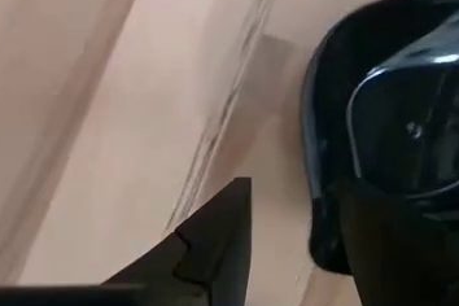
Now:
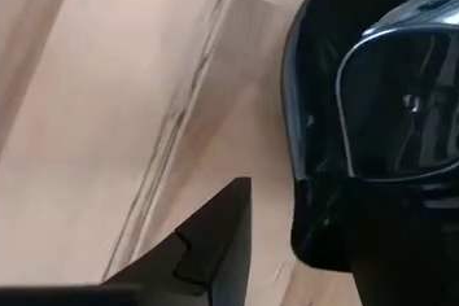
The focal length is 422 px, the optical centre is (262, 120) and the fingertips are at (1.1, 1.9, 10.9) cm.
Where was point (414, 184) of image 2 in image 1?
[414, 200]
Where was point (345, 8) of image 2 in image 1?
[354, 51]
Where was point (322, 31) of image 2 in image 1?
[335, 69]
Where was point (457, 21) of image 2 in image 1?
[452, 59]
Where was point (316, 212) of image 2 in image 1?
[330, 225]
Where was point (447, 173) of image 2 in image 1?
[450, 189]
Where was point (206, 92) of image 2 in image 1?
[236, 120]
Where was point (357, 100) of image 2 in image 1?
[366, 127]
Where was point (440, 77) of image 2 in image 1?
[439, 107]
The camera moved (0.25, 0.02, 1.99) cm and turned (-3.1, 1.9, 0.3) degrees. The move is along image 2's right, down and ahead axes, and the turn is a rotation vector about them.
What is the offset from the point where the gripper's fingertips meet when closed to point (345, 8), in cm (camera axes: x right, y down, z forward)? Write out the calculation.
Match in image 1: (354, 51)
Lens distortion: small
Corrected for the turn = (354, 51) rotated by (3.1, -1.9, -0.3) degrees = (340, 27)
Shift in y = 27 − 8 = 19 px
Pixels from centre = 27 − 120 = -93 px
Depth = (focal length × move down − pixels from centre × move ahead) ÷ shift = (422 × 0.02 − (-93) × 1.99) ÷ 19 = (8.44 − (-185.07)) ÷ 19 = 193.51 ÷ 19 = 10.2 cm
Right of the camera = (x − centre x) × depth ÷ focal length = (345 − 262) × 10.2 ÷ 422 = 2.0 cm
Down from the camera = (y − centre y) × depth ÷ focal length = (8 − 120) × 10.2 ÷ 422 = -2.7 cm
Offset = (right, down, depth) − fingertips = (2.0, -2.7, 10.2) − (1.1, 1.9, 10.9) = (0.9, -4.6, -0.7) cm
Between the fingers? no
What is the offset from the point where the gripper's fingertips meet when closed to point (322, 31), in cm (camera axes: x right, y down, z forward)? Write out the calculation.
Match in image 1: (335, 69)
Lens distortion: small
Corrected for the turn = (335, 69) rotated by (3.1, -1.9, -0.3) degrees = (321, 46)
Shift in y = 46 − 31 = 15 px
Pixels from centre = 46 − 120 = -74 px
Depth = (focal length × move down − pixels from centre × move ahead) ÷ shift = (422 × 0.02 − (-74) × 1.99) ÷ 15 = (8.44 − (-147.26)) ÷ 15 = 155.7 ÷ 15 = 10.4 cm
Right of the camera = (x − centre x) × depth ÷ focal length = (322 − 262) × 10.4 ÷ 422 = 1.5 cm
Down from the camera = (y − centre y) × depth ÷ focal length = (31 − 120) × 10.4 ÷ 422 = -2.2 cm
Offset = (right, down, depth) − fingertips = (1.5, -2.2, 10.4) − (1.1, 1.9, 10.9) = (0.4, -4.1, -0.5) cm
Between the fingers? no
